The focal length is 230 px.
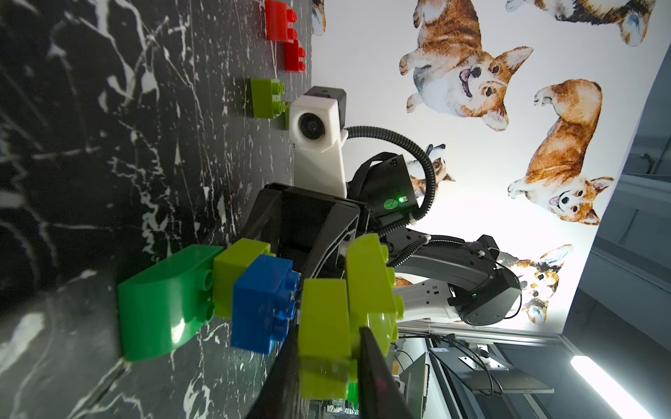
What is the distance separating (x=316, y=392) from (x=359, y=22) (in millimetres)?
761

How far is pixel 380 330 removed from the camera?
0.326 ft

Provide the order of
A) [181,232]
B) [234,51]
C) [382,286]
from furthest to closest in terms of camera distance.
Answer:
[234,51] → [181,232] → [382,286]

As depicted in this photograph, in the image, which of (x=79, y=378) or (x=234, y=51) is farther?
(x=234, y=51)

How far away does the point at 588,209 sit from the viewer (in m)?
0.739

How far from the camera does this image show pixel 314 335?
8.7cm

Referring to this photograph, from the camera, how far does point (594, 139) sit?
2.236 feet

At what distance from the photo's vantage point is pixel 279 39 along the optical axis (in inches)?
10.02

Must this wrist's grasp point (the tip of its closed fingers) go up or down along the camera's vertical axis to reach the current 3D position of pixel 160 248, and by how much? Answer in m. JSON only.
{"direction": "up", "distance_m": 0.031}

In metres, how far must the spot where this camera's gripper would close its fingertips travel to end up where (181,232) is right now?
0.092

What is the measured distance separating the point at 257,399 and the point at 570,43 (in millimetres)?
976

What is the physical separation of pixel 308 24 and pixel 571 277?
3.628 ft

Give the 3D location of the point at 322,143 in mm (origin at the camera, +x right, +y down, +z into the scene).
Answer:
(-4, -41, 167)

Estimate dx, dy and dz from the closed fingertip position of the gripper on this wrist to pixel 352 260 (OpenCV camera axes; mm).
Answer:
(12, -24, 24)

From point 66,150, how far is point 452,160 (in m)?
0.805

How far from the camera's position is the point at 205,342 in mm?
157

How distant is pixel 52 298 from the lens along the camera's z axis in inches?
2.73

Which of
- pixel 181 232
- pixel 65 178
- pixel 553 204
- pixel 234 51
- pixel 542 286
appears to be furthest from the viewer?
pixel 542 286

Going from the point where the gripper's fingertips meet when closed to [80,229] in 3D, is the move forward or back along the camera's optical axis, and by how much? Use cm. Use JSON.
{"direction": "back", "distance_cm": 1.9}

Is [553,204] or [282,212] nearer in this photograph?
[282,212]

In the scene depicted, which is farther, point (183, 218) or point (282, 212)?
point (282, 212)

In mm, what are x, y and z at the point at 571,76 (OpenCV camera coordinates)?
(668, -330, 640)

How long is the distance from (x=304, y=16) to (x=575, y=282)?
113.9cm

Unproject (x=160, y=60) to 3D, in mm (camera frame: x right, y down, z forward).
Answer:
(-75, -61, 105)

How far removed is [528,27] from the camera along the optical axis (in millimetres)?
614

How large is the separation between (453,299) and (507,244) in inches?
20.95

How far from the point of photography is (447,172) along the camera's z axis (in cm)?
73.0
